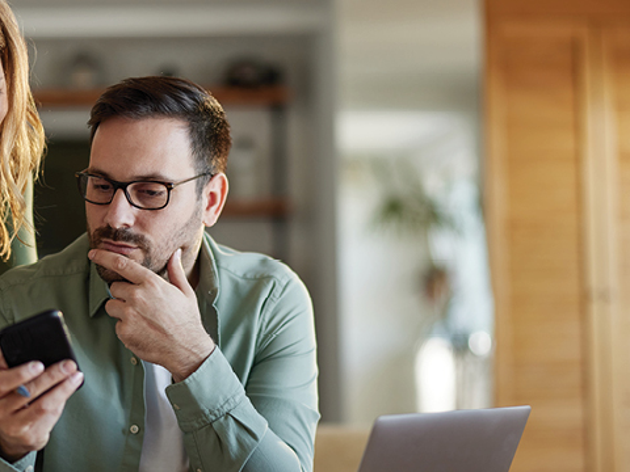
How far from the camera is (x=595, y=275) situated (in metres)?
4.15

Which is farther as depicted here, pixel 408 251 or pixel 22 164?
pixel 408 251

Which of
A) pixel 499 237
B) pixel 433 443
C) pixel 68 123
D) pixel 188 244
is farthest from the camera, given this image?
pixel 68 123

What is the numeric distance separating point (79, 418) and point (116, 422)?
6cm

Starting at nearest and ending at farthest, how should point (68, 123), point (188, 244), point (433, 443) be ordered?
point (433, 443) < point (188, 244) < point (68, 123)

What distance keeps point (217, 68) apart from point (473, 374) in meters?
2.23

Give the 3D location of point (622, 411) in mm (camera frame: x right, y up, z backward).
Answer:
(1425, -815, -4152)

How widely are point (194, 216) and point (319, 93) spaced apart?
11.3ft

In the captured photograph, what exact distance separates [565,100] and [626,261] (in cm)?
81

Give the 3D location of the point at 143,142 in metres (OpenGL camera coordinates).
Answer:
(-0.27, 0.15, -1.33)

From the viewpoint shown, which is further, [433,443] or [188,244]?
[188,244]

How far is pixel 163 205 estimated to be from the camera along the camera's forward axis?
1337mm

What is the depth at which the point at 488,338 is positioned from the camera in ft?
14.2

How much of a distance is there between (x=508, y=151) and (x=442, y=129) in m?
0.38

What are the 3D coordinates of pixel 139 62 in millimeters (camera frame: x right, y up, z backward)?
(-1016, 1009, -4958)

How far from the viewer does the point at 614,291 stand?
416 cm

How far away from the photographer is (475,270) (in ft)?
14.6

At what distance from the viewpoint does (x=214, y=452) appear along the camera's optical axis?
1199mm

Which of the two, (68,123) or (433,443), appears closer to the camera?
(433,443)

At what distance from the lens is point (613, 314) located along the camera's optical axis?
4.15m

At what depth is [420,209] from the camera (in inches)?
174

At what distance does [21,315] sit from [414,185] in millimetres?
3256

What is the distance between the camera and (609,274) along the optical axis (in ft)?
13.6
